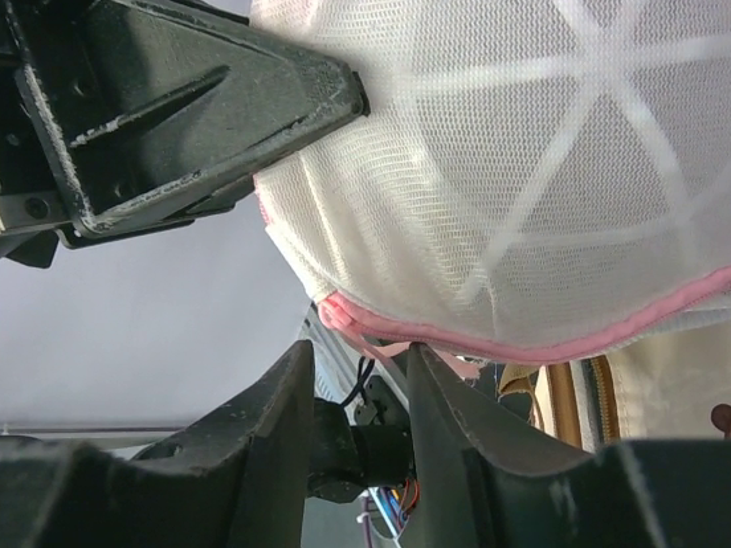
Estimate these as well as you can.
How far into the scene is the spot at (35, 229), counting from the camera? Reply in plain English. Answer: Around 5.6 inches.
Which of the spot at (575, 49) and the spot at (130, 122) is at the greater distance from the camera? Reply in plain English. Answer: Farther: the spot at (130, 122)
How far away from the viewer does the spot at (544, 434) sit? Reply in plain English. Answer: Depth: 3.2 inches.
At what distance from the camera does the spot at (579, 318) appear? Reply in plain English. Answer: Close to 5.8 inches.
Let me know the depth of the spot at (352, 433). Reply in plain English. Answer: Close to 19.9 inches.
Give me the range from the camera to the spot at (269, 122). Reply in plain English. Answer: 5.0 inches or so.
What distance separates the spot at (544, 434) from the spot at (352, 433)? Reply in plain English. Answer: Just about 17.6 inches.
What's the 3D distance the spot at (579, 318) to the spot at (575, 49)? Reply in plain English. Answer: Around 2.8 inches, point to point.
